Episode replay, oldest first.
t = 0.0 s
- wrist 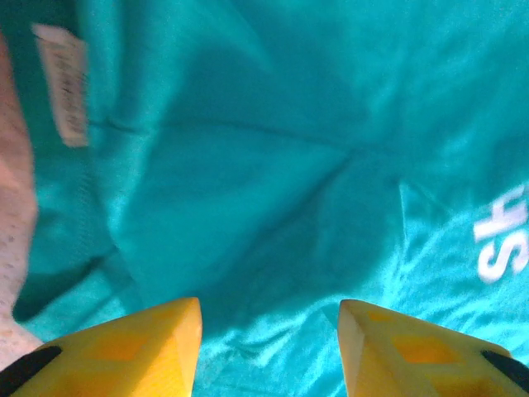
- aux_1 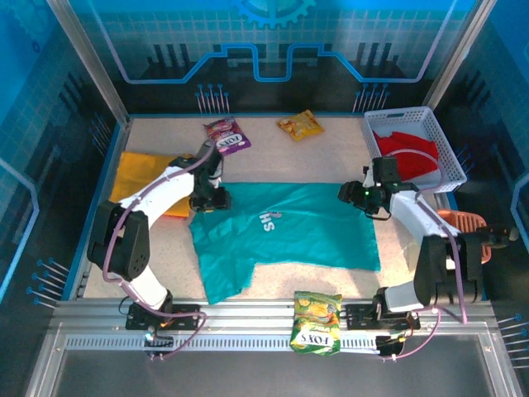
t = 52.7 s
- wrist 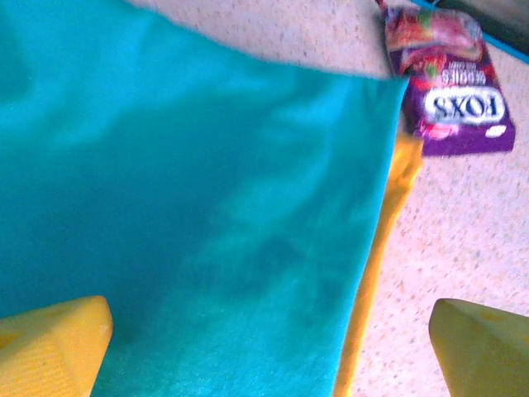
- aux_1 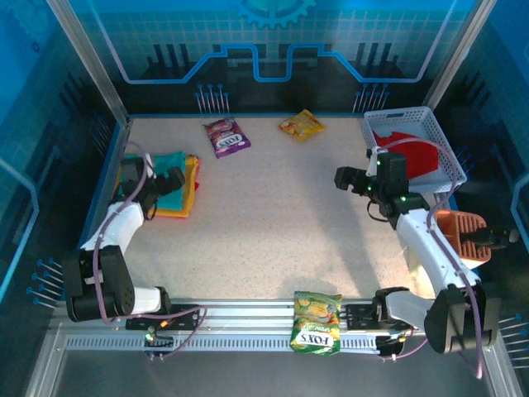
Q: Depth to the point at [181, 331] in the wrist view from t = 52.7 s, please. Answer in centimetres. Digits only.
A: 11.1
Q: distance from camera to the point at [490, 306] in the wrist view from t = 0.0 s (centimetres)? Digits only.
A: 19.8
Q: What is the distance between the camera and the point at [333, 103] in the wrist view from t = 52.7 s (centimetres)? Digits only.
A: 15.3
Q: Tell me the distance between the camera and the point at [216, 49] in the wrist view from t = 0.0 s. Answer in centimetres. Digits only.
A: 12.2
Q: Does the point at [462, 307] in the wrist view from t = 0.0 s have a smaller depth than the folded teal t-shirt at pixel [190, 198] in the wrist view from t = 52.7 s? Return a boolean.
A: false
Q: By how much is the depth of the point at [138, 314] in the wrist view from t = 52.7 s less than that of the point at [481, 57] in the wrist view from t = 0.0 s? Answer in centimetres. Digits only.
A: 3.5
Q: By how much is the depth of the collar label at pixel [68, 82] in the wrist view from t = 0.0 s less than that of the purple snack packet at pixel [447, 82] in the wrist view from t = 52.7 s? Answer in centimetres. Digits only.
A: 16.9
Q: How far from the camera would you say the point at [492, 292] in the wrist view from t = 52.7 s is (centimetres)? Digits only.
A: 27.0
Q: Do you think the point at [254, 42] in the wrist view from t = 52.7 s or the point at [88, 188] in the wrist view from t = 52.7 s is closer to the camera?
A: point at [88, 188] in the wrist view from t = 52.7 s
